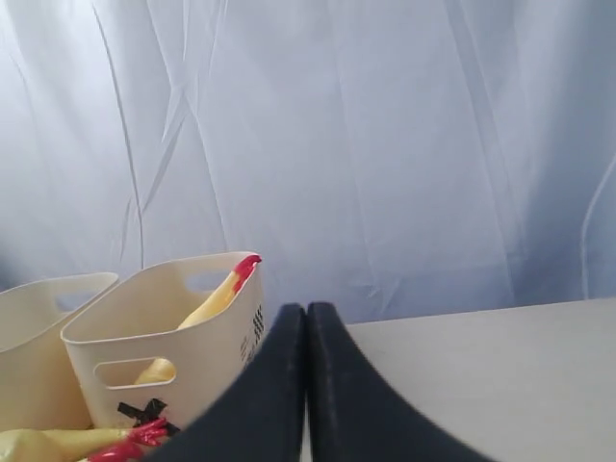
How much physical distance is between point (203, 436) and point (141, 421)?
0.46 metres

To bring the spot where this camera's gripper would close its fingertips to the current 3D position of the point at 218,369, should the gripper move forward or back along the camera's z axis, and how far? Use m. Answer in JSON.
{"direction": "forward", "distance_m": 0.351}

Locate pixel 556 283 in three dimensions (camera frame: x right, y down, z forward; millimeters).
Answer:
(416, 122, 795)

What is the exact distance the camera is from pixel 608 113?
0.72 meters

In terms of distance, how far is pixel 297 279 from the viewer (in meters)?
0.85

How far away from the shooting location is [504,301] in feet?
2.65

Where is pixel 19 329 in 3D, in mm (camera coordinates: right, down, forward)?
(-400, 166, 667)

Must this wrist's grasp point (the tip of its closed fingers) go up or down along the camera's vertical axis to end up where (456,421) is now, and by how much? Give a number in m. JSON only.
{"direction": "down", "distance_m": 0.175}

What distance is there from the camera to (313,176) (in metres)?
0.81

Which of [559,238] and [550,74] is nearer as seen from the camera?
[550,74]

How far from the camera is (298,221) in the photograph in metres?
0.83

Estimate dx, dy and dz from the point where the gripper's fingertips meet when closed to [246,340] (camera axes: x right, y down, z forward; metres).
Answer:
(-0.068, 0.116, 0.421)

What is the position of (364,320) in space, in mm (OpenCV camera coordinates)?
(103, 199, 854)

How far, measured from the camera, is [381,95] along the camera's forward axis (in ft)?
2.48

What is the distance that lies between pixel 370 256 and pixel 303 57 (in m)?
0.35

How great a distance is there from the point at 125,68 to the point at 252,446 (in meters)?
0.88

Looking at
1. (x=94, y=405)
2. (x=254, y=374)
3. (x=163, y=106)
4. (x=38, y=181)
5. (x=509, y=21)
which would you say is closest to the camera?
(x=254, y=374)

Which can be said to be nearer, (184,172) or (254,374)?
(254,374)

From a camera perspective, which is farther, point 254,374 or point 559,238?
point 559,238

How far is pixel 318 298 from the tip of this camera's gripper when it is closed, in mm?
748

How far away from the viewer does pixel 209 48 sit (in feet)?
2.61

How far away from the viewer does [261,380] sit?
0.08m

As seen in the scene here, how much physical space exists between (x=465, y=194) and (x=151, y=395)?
21.76 inches

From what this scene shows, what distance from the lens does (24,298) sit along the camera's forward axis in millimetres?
685

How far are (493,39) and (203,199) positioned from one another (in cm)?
54.2

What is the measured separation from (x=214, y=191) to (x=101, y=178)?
22.4 centimetres

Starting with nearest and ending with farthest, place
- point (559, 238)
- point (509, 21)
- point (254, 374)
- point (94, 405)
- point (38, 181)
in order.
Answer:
1. point (254, 374)
2. point (94, 405)
3. point (509, 21)
4. point (559, 238)
5. point (38, 181)
